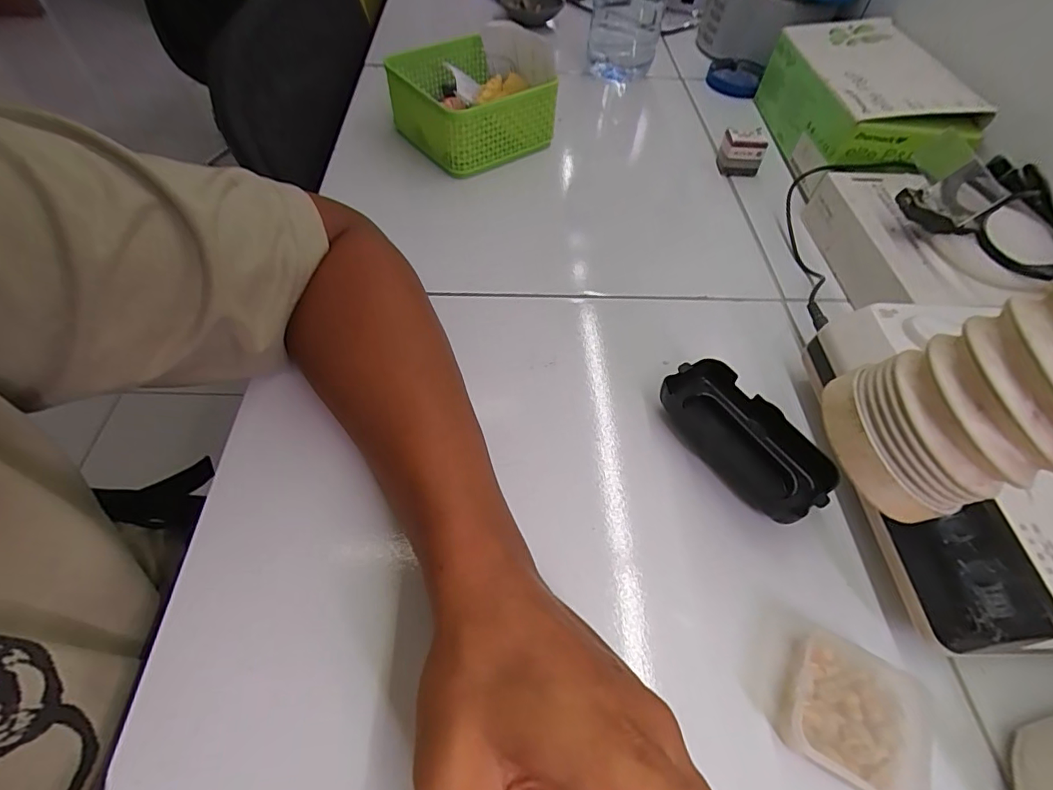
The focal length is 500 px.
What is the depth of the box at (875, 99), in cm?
50.6
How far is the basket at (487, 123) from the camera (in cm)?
50.3
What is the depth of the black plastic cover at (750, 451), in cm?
31.3
